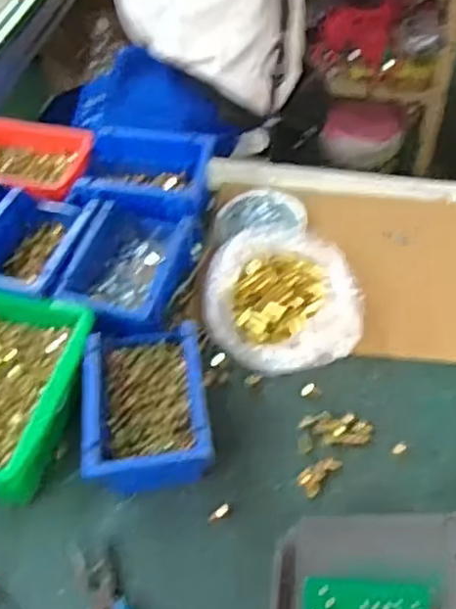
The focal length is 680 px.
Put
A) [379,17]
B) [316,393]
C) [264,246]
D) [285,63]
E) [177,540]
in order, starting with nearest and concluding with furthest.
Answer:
[177,540], [316,393], [264,246], [285,63], [379,17]

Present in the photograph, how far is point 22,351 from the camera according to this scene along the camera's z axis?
0.678 meters

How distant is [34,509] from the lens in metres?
0.615

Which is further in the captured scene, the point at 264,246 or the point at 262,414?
the point at 264,246

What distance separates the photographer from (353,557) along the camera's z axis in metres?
0.522

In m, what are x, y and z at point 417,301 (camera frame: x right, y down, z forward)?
(0.203, -0.004, 0.718)

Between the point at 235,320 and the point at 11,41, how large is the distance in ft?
2.398

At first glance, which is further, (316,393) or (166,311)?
(166,311)

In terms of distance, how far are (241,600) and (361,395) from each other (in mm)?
215

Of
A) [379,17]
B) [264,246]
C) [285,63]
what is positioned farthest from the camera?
[379,17]

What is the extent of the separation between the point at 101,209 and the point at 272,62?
1.098 feet

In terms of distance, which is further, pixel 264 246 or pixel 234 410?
pixel 264 246

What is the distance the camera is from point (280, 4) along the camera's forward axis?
886 millimetres

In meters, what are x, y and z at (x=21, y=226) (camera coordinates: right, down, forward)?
(-0.229, -0.087, 0.781)

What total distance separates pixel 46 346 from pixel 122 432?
4.92 inches

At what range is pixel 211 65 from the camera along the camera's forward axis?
0.930 m

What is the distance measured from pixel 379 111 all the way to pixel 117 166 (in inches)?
49.88

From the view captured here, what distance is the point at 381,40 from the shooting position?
1.661 m

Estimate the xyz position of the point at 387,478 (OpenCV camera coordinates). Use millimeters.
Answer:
(145, 158, 609)

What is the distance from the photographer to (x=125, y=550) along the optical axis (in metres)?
0.584

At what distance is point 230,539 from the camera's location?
59.3 centimetres

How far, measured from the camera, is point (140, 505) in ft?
2.026

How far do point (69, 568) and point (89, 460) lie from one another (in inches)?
3.63
